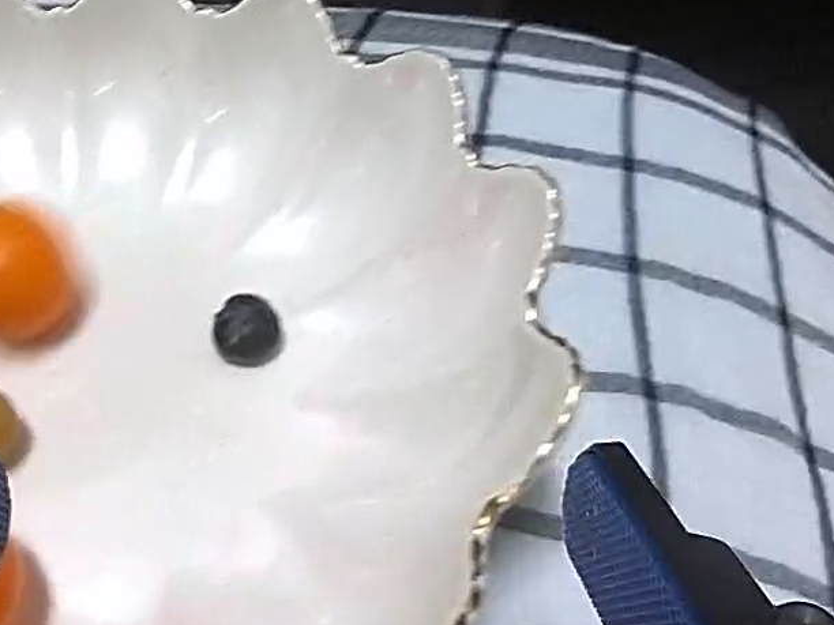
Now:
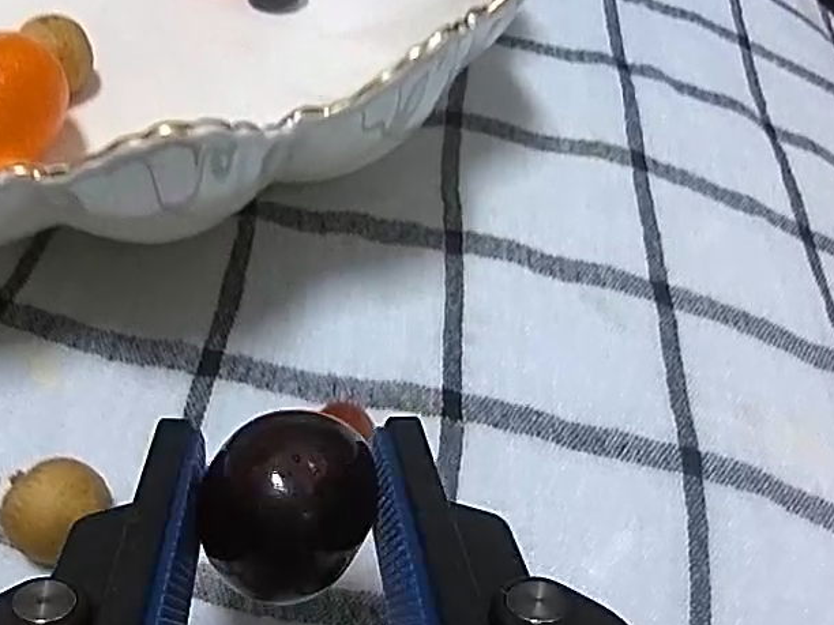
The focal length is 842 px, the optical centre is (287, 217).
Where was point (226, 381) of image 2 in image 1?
out of view
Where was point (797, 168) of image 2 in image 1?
out of view
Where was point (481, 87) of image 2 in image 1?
hidden
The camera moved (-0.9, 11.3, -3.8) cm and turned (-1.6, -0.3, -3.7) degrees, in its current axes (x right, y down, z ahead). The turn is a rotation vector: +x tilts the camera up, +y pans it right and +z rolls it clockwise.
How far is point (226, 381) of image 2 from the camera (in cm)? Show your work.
In image 1: out of view, so can't triangulate
Depth ≈ 20.0 cm
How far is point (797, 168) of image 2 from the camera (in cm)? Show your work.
In image 1: out of view, so can't triangulate
Depth ≈ 25.1 cm
